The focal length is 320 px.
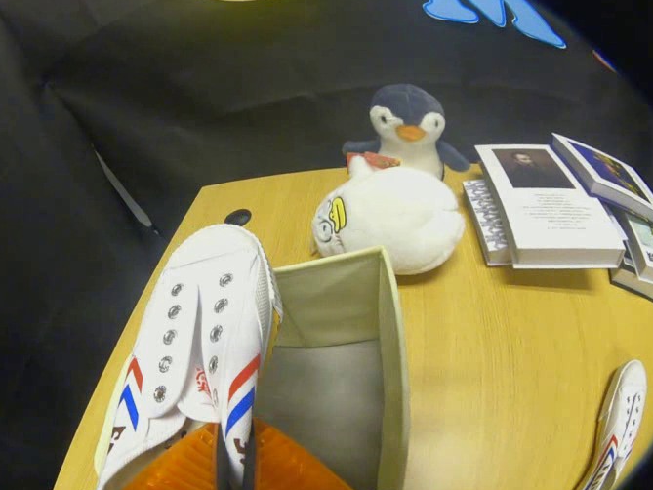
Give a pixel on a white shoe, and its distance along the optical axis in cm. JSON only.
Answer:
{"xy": [202, 343], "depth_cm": 13.6}

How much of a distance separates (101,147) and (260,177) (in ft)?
1.59

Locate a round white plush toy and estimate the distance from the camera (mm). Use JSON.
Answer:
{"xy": [392, 216], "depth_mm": 370}

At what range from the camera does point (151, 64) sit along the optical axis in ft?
1.80

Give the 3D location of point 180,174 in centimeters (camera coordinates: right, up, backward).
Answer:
(-38.4, 23.7, -79.9)

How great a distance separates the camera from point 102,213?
742 mm

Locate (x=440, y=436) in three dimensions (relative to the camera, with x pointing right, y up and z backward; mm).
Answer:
(138, -214, -266)

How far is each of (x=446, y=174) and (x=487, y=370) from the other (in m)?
0.42

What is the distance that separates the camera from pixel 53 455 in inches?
16.80

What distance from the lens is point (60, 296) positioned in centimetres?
60.6

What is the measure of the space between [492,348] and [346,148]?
0.39 m

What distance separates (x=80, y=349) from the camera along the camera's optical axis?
64.1 cm

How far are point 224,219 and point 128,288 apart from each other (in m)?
0.48

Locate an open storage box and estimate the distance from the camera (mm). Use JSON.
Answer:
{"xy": [373, 362], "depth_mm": 335}

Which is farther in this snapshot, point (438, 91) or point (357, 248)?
point (438, 91)

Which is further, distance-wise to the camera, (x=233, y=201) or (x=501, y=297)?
(x=233, y=201)

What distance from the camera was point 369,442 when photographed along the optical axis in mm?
264

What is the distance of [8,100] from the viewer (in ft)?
1.36

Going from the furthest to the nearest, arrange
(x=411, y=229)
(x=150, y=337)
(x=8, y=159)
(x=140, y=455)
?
(x=8, y=159) → (x=411, y=229) → (x=150, y=337) → (x=140, y=455)

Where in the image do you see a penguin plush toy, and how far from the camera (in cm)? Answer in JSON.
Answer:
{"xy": [408, 128], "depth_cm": 40.1}

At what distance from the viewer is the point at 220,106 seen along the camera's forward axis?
0.65 metres

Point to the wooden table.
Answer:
(510, 391)
